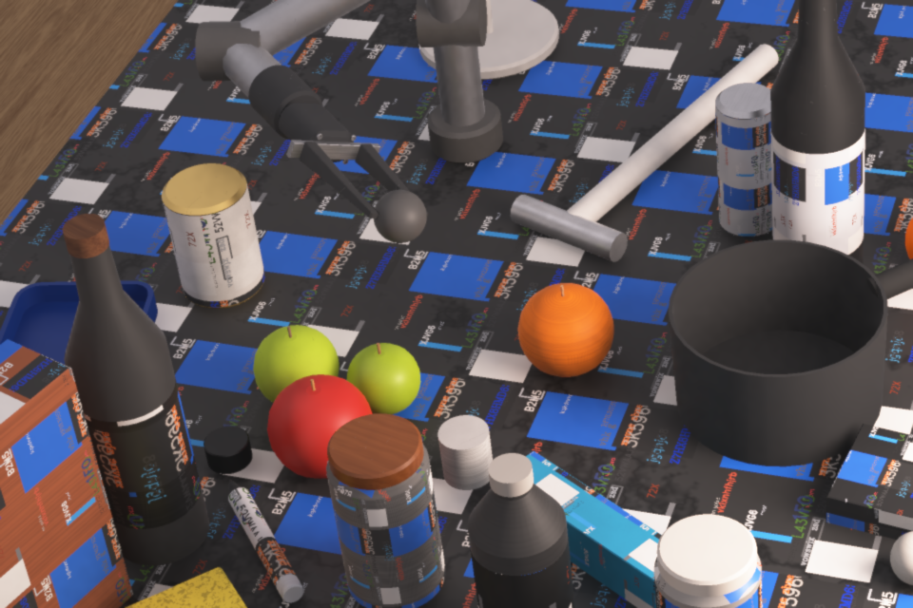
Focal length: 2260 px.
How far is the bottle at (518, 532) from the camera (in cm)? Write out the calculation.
Real span ≈ 6.7 cm
Endpoints: (469, 537), (565, 528)
Span in the image = sqrt((565 - 469)^2 + (537 - 528)^2) = 96 px
Distance from the camera = focal length * real span / span in the image = 2260 * 6.7 / 96 = 157.7 cm
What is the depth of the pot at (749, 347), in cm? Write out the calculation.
Real span ≈ 16.8 cm
Endpoints: (670, 335), (883, 369)
Span in the image = sqrt((883 - 670)^2 + (369 - 335)^2) = 216 px
Distance from the camera = focal length * real span / span in the image = 2260 * 16.8 / 216 = 175.8 cm
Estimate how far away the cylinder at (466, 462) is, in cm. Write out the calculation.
Real span ≈ 5.9 cm
Endpoints: (461, 415), (470, 490)
Span in the image = sqrt((470 - 461)^2 + (490 - 415)^2) = 76 px
Distance from the camera = focal length * real span / span in the image = 2260 * 5.9 / 76 = 175.4 cm
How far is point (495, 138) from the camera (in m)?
2.120
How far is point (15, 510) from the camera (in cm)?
158.1
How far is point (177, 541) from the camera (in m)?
1.737
